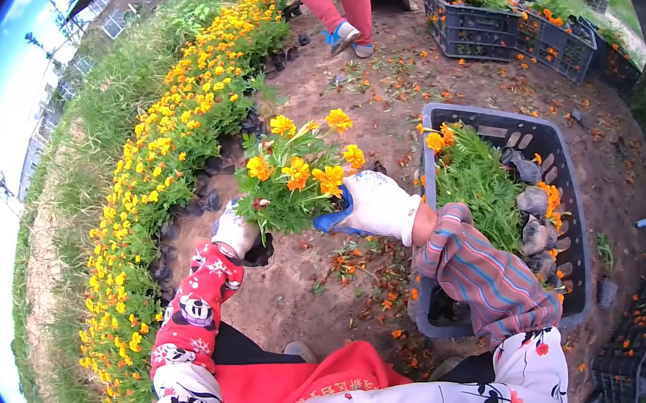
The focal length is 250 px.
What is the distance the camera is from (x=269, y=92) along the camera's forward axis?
0.784 meters

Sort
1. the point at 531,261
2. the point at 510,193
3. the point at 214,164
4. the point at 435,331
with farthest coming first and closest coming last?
the point at 214,164, the point at 510,193, the point at 531,261, the point at 435,331

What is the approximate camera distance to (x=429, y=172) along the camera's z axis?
40.5cm

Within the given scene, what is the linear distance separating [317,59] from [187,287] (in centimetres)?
116.4

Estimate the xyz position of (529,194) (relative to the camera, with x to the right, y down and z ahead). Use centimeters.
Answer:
(42.2, -1.8, 37.8)

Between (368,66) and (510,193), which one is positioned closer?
(510,193)

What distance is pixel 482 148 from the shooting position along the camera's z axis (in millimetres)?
446

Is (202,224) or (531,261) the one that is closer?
(531,261)

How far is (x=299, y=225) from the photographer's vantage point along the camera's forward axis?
319mm

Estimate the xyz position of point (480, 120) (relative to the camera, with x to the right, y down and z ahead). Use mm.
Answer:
(349, -184, 450)

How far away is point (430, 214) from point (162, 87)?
1641mm

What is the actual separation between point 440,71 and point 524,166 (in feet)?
2.260

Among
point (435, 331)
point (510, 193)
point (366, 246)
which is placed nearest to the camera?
point (435, 331)

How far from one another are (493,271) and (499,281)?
14mm

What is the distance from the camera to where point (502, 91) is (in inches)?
29.01

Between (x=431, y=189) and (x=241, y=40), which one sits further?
(x=241, y=40)

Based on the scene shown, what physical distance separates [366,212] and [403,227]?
46 mm

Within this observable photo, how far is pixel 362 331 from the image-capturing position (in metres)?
0.568

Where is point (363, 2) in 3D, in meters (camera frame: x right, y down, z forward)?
(0.167, -0.875, 0.815)

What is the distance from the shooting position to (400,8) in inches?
46.60

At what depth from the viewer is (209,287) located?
32.1cm

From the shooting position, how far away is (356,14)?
850 millimetres

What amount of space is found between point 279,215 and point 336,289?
394 millimetres
